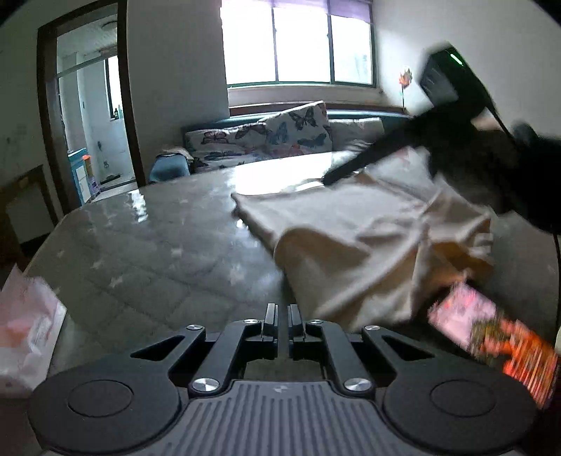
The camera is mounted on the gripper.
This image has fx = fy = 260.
what depth is the grey star-patterned table at pixel (158,246) at
0.32m.

What's the depth to the cream garment at pixel (368,232)?
0.29m.

the depth at pixel (230,127)?
1.85m.

Could you estimate how far pixel (391,119) is from the camera?
2.23m.

Taking depth into account, what's the distance between the grey star-patterned table at pixel (158,246) and the cream garment at pixel (368,232)?
0.27m.

in the picture how much farther away pixel (391,74) is than pixel (410,179)
2.00m.

